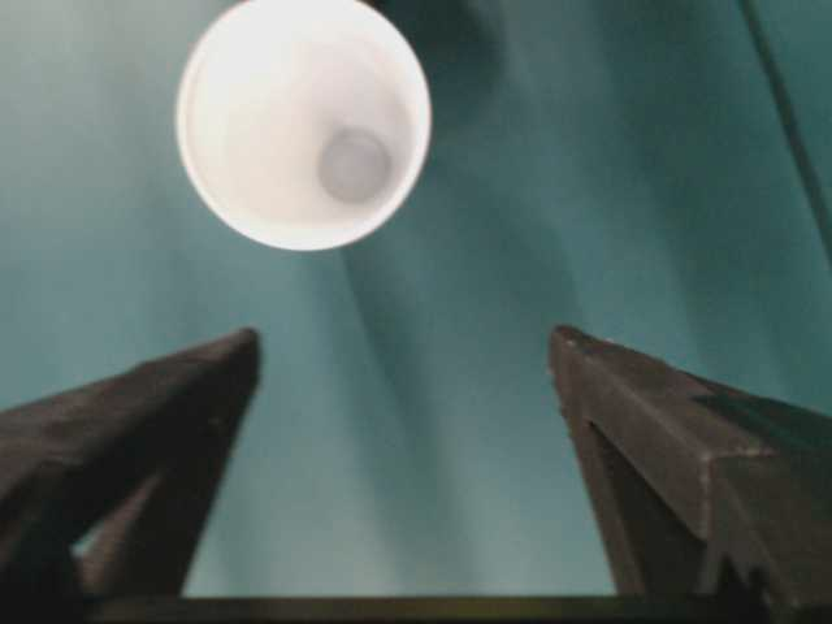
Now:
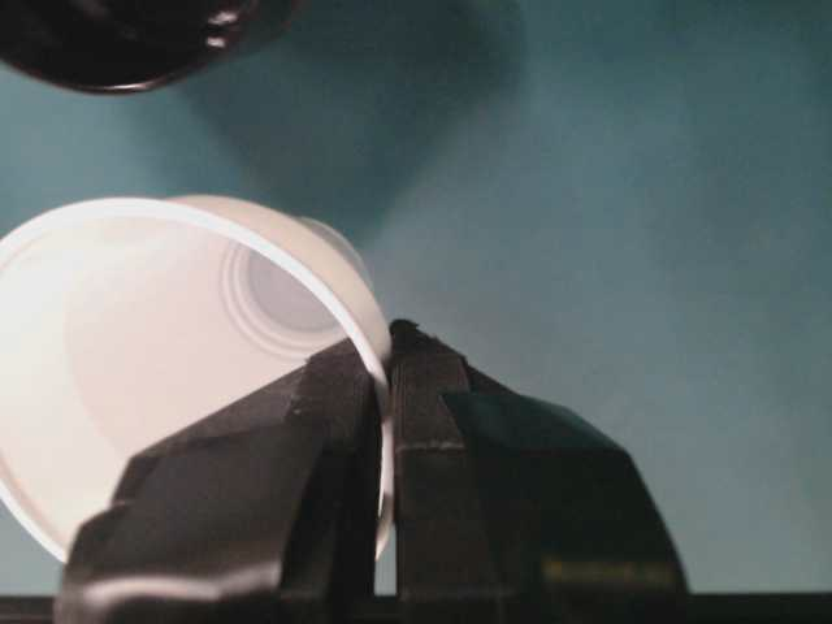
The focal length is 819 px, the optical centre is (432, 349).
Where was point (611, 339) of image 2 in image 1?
[569, 234]
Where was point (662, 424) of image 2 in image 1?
[611, 307]
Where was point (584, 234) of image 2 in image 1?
[547, 152]
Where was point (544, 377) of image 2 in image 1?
[519, 264]
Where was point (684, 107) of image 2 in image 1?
[612, 64]
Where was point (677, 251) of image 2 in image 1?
[614, 166]
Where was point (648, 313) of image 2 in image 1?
[595, 214]
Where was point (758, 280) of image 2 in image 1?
[674, 189]
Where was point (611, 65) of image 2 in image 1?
[563, 37]
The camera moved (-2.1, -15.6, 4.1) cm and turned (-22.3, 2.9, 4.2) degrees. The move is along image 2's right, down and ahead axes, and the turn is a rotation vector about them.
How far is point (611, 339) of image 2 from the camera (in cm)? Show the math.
Match in image 1: (569, 234)
Lens distortion: small
With the camera's turn undone = (569, 234) rotated by (22.3, -2.9, -4.2) degrees = (520, -137)
Shift in y = -137 - 339 = -476 px
Pixels from centre = -137 - 349 = -486 px
Depth = (focal length * move down - pixels from centre * move ahead) / shift = (819 * (-15.6) - (-486) * 4.1) / (-476) = (-12776.4 - (-1992.6)) / (-476) = -10783.8 / (-476) = 22.7 cm
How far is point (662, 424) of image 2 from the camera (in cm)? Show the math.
Match in image 1: (611, 307)
Lens distortion: small
With the camera's turn undone = (611, 307) rotated by (22.3, -2.9, -4.2) degrees = (568, -48)
Shift in y = -48 - 424 = -472 px
Pixels from centre = -48 - 349 = -397 px
Depth = (focal length * move down - pixels from centre * move ahead) / shift = (819 * (-15.6) - (-397) * 4.1) / (-472) = (-12776.4 - (-1627.7)) / (-472) = -11148.7 / (-472) = 23.6 cm
